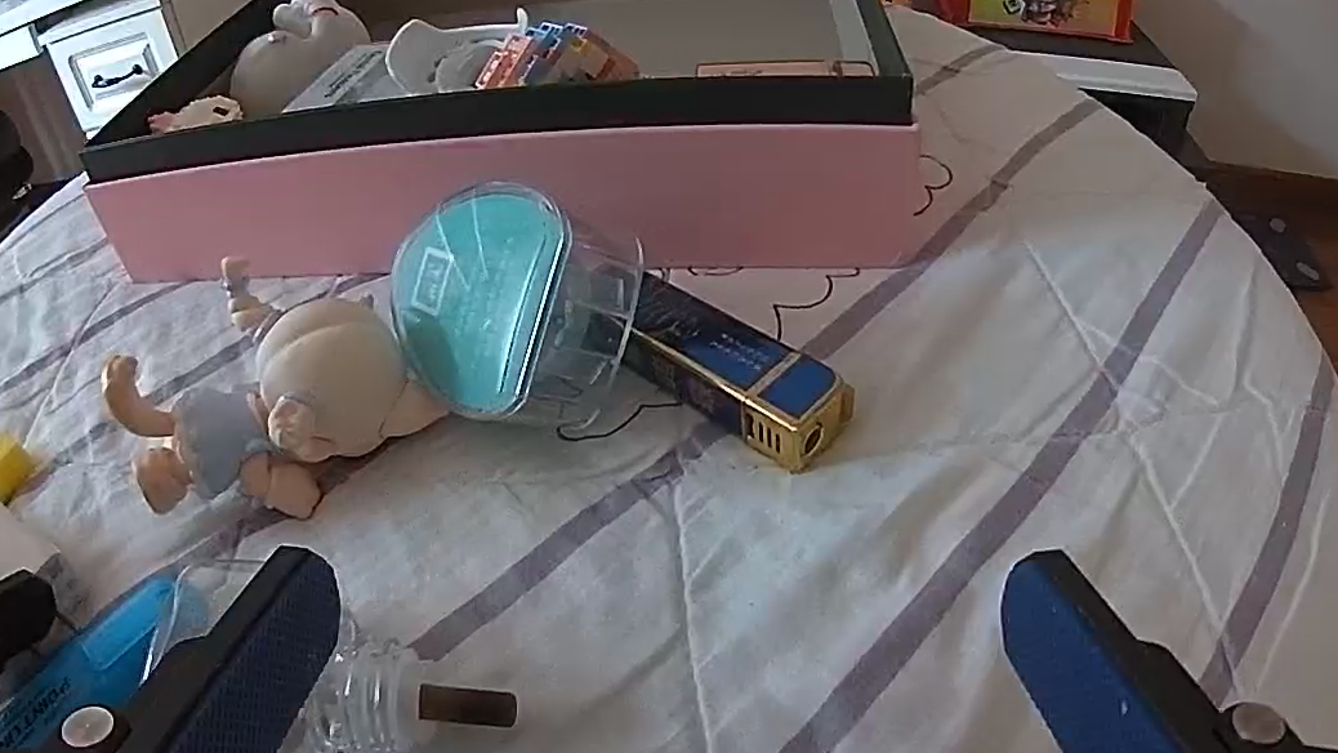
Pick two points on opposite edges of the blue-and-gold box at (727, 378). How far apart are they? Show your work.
Actual span ≈ 2.3 cm
Edges: (704, 414), (758, 331)
Apparent span = √((758 − 704)² + (414 − 331)²) = 99 px
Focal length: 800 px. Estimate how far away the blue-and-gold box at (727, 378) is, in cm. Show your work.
Depth = focal length × actual span ÷ apparent span = 800 × 2.3 ÷ 99 = 18.6 cm
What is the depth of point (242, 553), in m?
0.167
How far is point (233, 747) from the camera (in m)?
0.073
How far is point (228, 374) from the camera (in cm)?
21.4
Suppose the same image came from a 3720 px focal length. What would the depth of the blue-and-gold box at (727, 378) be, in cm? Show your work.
Depth = focal length × actual span ÷ apparent span = 3720 × 2.3 ÷ 99 = 86.4 cm
